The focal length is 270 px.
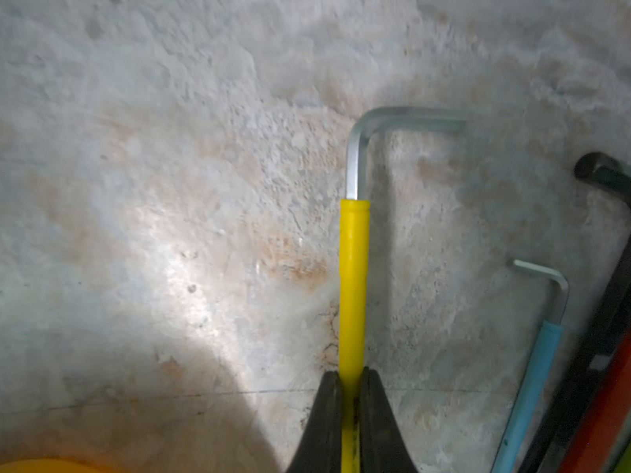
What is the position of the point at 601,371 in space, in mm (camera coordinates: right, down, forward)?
(124, 55, 102)

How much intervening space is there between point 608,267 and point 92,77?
0.667 feet

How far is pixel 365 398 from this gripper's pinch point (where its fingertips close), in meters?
0.018

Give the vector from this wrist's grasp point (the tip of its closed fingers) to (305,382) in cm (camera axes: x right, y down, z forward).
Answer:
(-1.5, 0.5, 1.4)

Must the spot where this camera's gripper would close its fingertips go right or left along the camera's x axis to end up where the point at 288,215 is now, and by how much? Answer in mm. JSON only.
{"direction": "left", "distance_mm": 20}

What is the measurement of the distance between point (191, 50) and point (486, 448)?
190 mm

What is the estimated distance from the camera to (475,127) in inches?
3.61

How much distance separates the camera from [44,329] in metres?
0.105

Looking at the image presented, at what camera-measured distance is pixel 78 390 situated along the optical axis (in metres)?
0.109

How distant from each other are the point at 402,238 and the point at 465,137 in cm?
4.2

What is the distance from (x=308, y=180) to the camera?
0.313 feet

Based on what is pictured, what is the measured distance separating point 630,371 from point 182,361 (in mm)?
182

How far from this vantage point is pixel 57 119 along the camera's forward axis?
3.65 inches

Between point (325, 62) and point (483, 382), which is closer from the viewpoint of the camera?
point (325, 62)

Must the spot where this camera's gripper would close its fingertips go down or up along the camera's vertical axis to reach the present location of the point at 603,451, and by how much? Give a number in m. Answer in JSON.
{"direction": "down", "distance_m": 0.039}

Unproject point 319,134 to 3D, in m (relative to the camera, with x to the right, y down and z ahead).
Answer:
(0.002, -0.033, 0.093)

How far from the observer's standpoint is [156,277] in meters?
0.102

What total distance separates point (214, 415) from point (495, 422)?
123mm

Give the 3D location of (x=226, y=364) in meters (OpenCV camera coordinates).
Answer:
(-0.034, 0.046, 0.108)

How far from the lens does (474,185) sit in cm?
9.5

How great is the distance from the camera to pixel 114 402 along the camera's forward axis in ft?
0.362

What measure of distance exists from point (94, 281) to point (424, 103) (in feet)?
0.427

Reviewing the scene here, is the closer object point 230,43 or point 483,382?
point 230,43

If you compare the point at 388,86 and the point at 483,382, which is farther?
the point at 483,382

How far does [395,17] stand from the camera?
8.6cm
